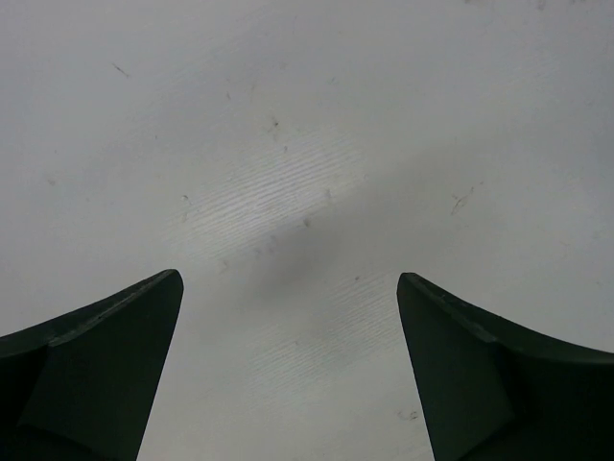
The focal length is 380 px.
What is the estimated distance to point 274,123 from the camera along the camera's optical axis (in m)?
0.31

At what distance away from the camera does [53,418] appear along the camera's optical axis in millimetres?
75

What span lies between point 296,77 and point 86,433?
286 mm

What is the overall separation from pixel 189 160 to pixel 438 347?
0.26 metres

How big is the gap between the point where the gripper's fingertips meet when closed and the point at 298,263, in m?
0.17

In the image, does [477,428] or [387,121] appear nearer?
[477,428]

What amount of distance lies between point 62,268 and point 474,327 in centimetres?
33.1

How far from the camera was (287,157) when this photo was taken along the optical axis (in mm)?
310

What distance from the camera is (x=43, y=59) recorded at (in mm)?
303

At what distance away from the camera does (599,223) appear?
316mm

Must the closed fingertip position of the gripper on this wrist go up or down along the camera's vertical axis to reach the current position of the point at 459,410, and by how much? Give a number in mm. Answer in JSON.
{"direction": "down", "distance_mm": 26}

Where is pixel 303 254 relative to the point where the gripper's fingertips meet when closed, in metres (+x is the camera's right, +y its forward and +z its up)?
(0.006, 0.165, 0.002)

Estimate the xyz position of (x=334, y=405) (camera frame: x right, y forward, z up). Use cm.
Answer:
(2.7, 32.1, -14.6)

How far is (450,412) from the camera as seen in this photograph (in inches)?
3.83

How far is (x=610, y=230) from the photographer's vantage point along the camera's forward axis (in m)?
0.32

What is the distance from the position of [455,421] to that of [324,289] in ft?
0.73

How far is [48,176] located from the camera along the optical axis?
1.011 feet

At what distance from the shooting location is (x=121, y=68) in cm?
30.5

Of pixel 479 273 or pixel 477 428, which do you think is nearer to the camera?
pixel 477 428

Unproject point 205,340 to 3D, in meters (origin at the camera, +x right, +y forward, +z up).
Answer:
(-0.082, 0.317, -0.088)

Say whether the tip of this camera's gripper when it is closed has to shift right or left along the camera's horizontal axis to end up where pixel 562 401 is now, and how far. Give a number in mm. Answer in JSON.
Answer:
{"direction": "right", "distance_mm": 45}

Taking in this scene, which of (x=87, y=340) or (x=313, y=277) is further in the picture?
(x=313, y=277)

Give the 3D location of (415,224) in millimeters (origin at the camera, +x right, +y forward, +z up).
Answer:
(94, 314, 10)

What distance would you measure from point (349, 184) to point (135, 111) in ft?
0.61

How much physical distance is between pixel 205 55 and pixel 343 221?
0.18m
